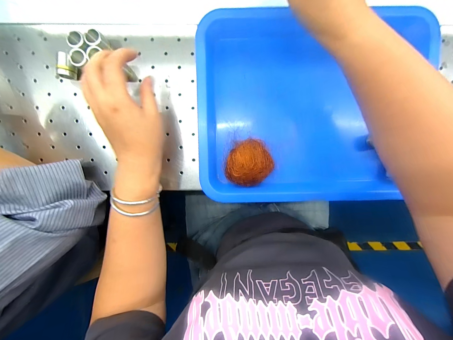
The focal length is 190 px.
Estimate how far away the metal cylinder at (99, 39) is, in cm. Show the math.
Endpoints: (89, 29), (109, 49)
Physical span: about 4.0 cm
Apparent span = sqrt((109 - 89)^2 + (49 - 29)^2) = 28 px
Depth = focal length * physical span / apparent span = 190 * 4.0 / 28 = 27.1 cm
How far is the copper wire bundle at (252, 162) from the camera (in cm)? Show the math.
Endpoints: (225, 164), (274, 164)
Physical span: about 7.2 cm
Apparent span = 274 - 225 = 49 px
Depth = focal length * physical span / apparent span = 190 * 7.2 / 49 = 27.9 cm
